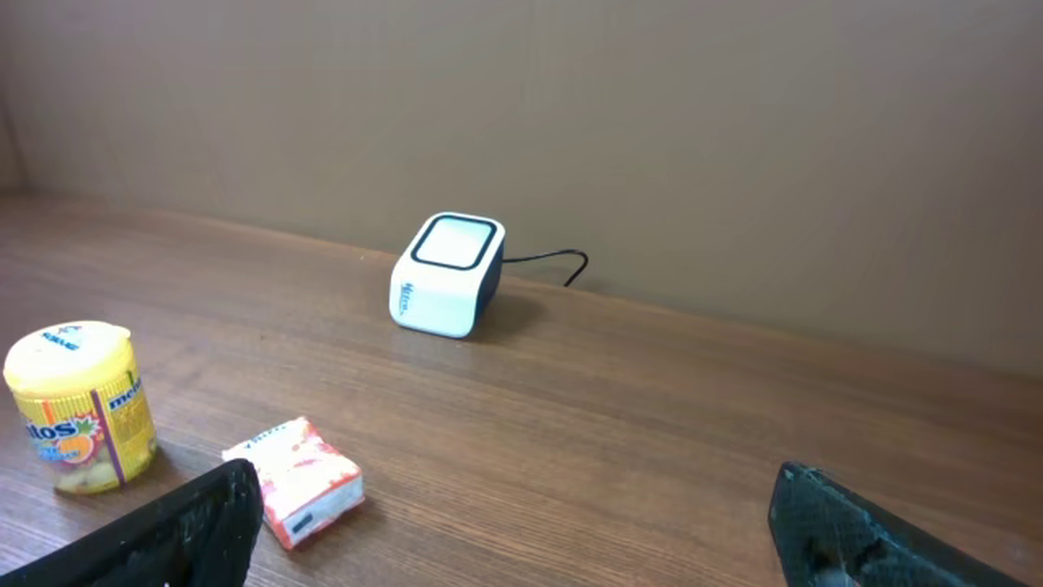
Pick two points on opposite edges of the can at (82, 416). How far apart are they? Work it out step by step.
Physical size ≈ 10.3 cm
Opposite edges: (58, 324), (102, 490)
Size in pixels = √((102 - 58)² + (490 - 324)²) = 172 px
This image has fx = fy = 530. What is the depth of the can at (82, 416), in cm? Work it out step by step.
Depth = focal length × physical size / size in pixels = 530 × 10.3 / 172 = 31.7 cm
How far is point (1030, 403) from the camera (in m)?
0.489
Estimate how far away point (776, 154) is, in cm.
53.4
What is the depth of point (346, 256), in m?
0.681
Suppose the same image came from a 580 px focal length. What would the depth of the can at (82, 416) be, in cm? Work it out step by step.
Depth = focal length × physical size / size in pixels = 580 × 10.3 / 172 = 34.7 cm
